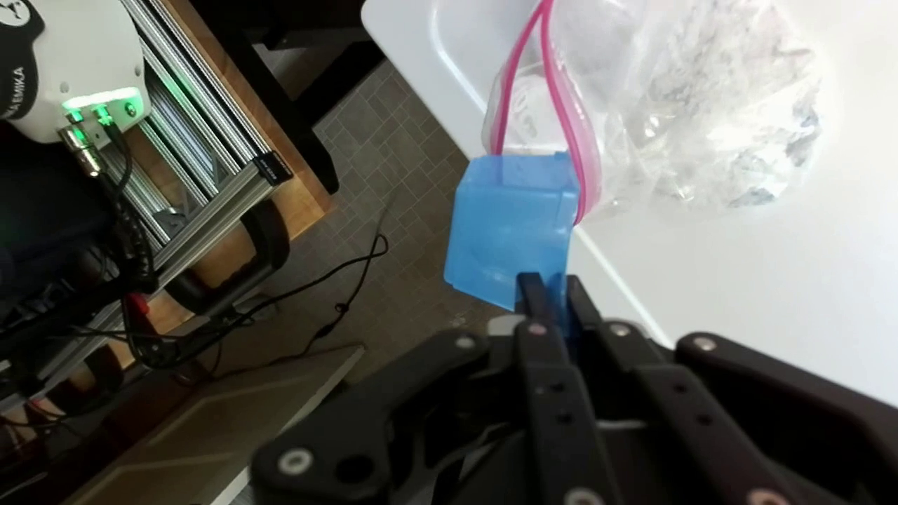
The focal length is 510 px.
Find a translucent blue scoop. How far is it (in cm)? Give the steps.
Pixel: (519, 190)
Endpoints: (452, 219), (570, 235)
Size in pixels = √((570 - 452)² + (235 - 219)²) = 119 px
Real size ≈ 4.2 cm
Depth = focal length × real size / size in pixels = 510 × 4.2 / 119 = 18.0 cm
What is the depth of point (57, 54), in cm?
49.2
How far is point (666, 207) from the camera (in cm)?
38.3
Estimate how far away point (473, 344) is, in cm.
11.9
